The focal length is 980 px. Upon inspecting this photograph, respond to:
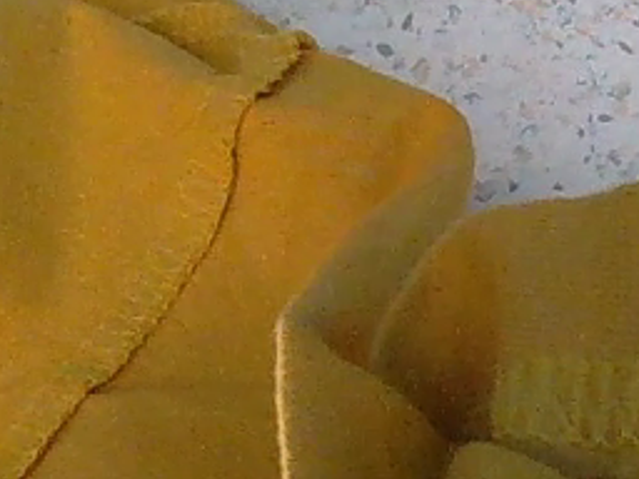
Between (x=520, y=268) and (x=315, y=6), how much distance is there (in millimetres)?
120

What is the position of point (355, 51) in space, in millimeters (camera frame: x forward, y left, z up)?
(196, -7, 38)

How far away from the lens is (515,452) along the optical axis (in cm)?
8.3

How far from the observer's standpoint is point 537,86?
0.625ft

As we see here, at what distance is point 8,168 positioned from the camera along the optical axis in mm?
173

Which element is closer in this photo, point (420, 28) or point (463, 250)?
point (463, 250)

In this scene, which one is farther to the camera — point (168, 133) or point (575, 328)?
point (168, 133)

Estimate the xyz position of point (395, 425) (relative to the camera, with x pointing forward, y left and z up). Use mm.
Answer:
(94, -7, -18)

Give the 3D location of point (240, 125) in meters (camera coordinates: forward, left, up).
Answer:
(0.182, 0.014, 0.021)

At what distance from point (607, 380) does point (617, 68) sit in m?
0.120

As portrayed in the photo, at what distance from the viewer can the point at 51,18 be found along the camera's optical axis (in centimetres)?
17.5

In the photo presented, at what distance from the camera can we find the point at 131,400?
0.176 m

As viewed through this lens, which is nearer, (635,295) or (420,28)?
(635,295)

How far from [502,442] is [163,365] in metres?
0.104

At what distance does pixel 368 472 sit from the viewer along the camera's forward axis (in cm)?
8.9

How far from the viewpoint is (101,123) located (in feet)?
0.584

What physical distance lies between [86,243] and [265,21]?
0.182 feet

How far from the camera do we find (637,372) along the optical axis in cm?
8.2

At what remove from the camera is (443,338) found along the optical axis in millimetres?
97

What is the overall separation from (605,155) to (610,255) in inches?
4.29

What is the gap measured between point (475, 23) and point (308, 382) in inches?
4.59
